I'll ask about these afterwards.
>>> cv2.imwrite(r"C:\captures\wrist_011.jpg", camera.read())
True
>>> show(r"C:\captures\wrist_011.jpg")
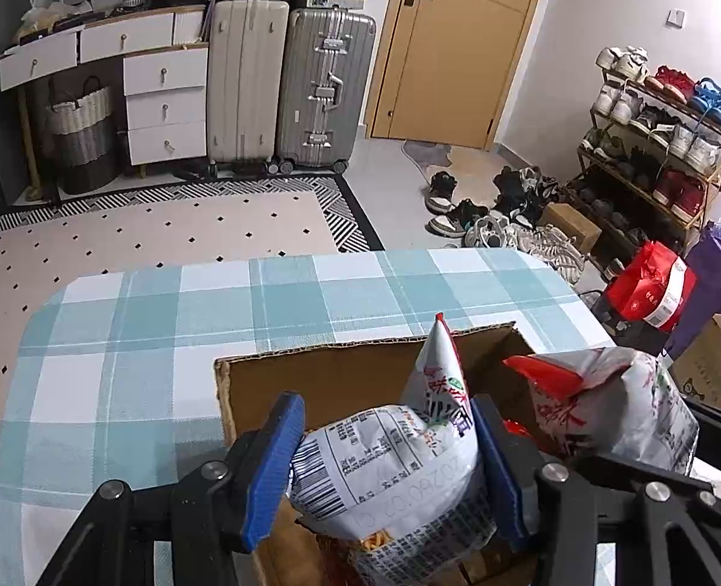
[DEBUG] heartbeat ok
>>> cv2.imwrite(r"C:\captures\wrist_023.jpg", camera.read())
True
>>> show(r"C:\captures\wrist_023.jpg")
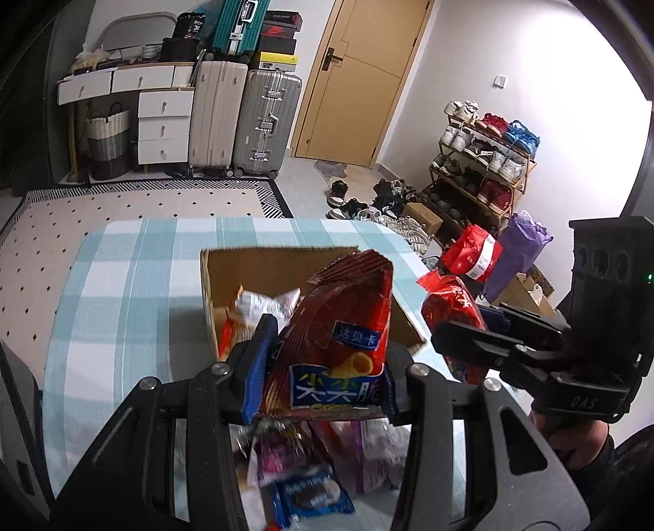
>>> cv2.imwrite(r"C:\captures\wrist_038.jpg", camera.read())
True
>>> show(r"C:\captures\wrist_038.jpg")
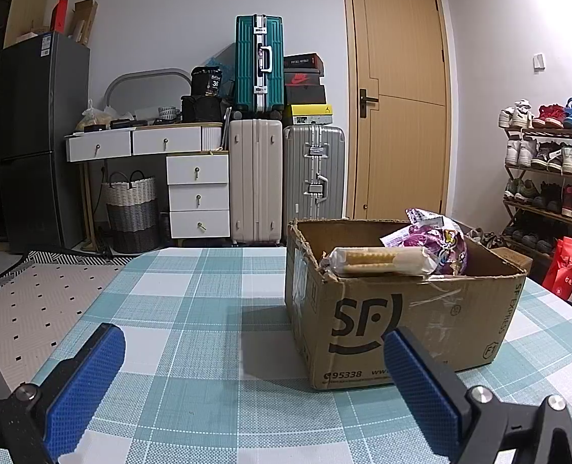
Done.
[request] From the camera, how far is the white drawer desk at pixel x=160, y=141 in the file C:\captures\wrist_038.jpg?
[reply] ~1.81 metres
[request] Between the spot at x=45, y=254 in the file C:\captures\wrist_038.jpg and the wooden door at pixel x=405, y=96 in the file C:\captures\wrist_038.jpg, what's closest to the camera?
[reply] the spot at x=45, y=254 in the file C:\captures\wrist_038.jpg
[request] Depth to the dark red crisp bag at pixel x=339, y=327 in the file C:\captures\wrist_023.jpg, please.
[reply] ~0.09 metres
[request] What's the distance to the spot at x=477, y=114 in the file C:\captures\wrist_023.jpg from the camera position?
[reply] ~1.63 metres
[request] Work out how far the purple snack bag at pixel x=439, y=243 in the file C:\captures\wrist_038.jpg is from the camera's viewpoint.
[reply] ~0.29 metres
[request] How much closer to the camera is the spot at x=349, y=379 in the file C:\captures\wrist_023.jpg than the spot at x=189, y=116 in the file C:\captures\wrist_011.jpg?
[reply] 1.41 metres
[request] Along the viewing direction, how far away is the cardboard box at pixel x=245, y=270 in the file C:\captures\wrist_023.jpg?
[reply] ~0.33 metres
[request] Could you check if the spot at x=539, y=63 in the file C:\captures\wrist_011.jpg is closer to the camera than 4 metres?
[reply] yes
